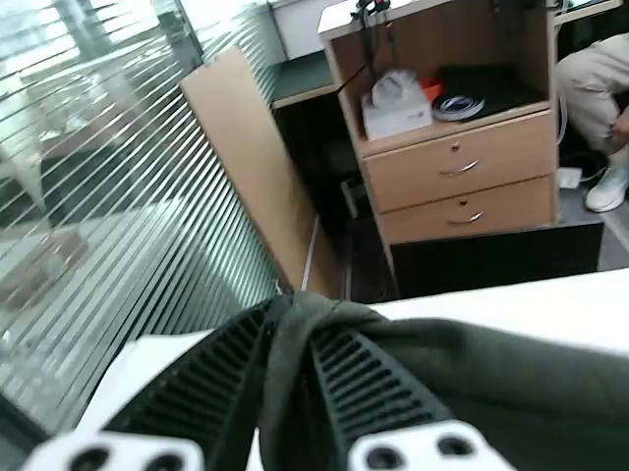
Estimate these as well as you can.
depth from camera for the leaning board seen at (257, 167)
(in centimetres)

Roughly 146 centimetres.

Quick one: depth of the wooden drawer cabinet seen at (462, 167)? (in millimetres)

1324 millimetres.

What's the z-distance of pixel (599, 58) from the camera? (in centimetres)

It's roughly 144 centimetres from the lens.

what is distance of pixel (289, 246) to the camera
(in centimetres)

The camera is 157 centimetres from pixel (289, 246).

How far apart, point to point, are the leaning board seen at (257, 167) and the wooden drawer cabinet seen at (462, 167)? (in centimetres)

That's roughly 65 centimetres.

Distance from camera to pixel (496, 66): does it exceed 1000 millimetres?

Yes.

